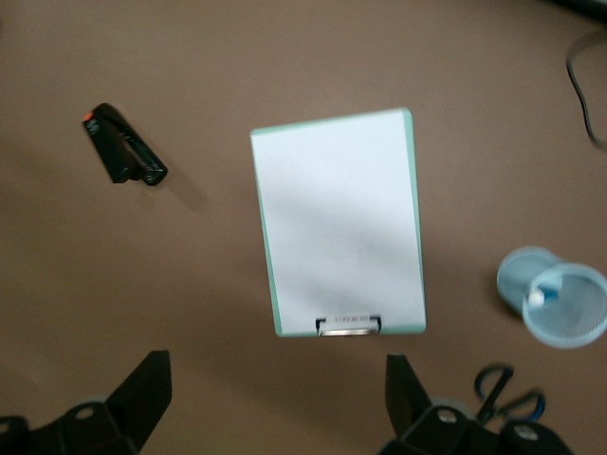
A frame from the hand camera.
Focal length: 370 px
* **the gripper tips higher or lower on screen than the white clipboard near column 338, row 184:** Lower.
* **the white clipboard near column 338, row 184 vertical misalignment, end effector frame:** 81 millimetres up.
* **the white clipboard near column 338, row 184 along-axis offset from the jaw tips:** 360 millimetres.
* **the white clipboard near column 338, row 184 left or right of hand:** Right.
